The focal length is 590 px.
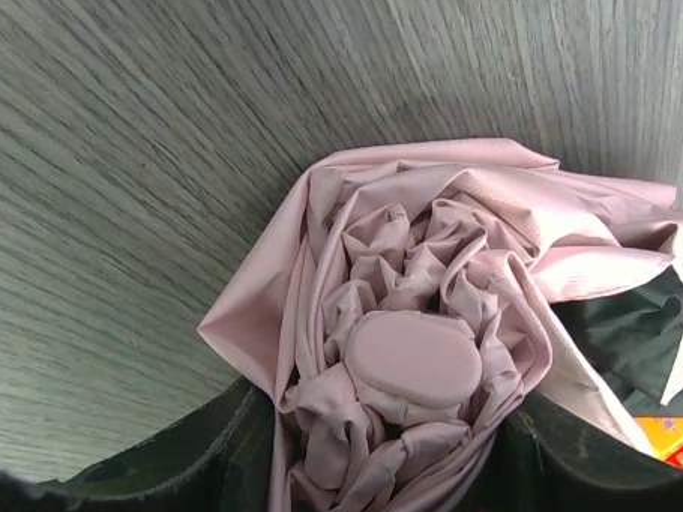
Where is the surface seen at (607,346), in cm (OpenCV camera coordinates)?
(7.3, 2.5, 15.4)

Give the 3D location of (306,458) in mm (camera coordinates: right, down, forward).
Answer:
(-6, 37, 108)

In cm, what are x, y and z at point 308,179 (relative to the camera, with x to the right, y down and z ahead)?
(-0.7, -1.6, 12.6)

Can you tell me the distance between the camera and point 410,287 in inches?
4.38

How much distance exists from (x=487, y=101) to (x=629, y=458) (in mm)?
97

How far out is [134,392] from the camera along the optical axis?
0.154 metres

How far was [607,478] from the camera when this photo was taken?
63 millimetres

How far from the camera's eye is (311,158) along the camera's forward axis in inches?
5.09

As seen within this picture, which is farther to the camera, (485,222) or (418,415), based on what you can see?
(485,222)

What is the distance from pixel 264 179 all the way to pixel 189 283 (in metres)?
0.030

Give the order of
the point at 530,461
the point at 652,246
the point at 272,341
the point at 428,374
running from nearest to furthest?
1. the point at 530,461
2. the point at 428,374
3. the point at 272,341
4. the point at 652,246

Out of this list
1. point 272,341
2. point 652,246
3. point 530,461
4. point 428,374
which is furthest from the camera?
point 652,246

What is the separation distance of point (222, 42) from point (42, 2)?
0.087 ft

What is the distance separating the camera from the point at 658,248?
0.148 meters

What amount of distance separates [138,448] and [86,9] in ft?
0.206

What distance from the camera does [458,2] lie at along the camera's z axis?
120mm

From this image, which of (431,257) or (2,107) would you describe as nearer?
(2,107)

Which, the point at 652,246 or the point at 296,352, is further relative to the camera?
the point at 652,246

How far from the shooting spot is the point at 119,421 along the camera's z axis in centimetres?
15.9

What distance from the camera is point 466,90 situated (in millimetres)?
139

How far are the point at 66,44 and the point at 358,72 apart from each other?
0.052 m

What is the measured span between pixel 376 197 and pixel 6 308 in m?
0.074

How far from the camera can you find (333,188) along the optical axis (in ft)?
0.415
